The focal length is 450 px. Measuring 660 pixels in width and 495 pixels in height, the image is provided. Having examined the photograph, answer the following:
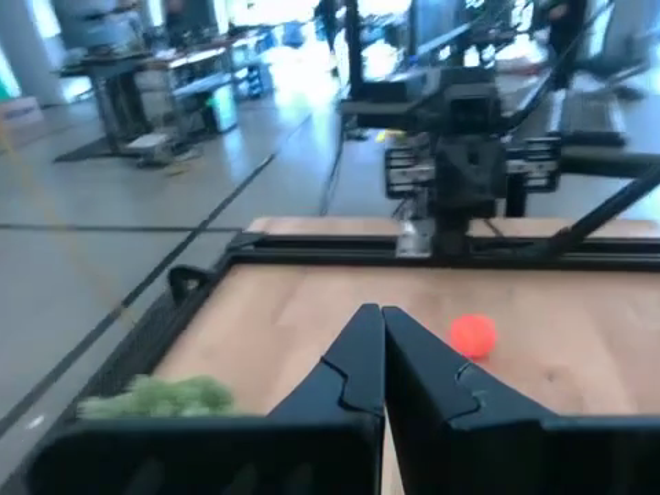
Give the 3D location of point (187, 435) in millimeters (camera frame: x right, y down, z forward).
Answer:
(-11, 15, 35)

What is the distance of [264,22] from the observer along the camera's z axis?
465.6cm

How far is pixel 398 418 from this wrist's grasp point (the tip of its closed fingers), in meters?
0.026

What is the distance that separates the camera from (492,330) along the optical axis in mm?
495

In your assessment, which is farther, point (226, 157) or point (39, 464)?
point (226, 157)

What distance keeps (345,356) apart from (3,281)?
2.969 metres

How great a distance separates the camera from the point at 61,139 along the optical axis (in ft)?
16.223

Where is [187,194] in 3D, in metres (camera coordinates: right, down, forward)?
(-1.033, -0.385, 3.279)

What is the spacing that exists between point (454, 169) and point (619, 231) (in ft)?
1.361

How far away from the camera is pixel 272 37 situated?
4.754m

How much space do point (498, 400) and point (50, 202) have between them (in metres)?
3.961

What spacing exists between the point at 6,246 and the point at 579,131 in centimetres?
320.3

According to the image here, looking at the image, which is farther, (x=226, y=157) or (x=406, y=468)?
(x=226, y=157)

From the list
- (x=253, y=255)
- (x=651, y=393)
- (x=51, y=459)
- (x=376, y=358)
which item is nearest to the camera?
(x=51, y=459)

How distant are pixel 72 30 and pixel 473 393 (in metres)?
4.351

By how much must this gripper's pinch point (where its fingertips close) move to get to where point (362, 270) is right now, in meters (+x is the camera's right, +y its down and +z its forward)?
(0.037, 0.015, 0.581)

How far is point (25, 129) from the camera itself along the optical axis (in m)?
5.245

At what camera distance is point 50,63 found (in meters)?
4.925

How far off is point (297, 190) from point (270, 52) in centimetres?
241.5

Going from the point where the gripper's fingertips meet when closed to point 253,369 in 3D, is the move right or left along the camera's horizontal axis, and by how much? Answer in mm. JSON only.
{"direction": "left", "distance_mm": 103}

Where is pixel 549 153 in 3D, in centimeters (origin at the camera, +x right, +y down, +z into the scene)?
(22.8, -9.8, 45.3)

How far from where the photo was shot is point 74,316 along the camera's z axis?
6.870 feet

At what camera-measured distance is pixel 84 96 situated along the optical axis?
5.200 meters

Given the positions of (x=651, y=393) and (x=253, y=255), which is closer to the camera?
(x=651, y=393)

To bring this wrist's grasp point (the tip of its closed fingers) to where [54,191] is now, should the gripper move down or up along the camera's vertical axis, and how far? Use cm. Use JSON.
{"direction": "up", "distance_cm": 46.3}

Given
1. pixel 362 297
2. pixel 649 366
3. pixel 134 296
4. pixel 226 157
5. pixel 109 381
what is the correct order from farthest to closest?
pixel 226 157, pixel 134 296, pixel 362 297, pixel 109 381, pixel 649 366

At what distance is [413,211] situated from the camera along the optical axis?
79.4cm
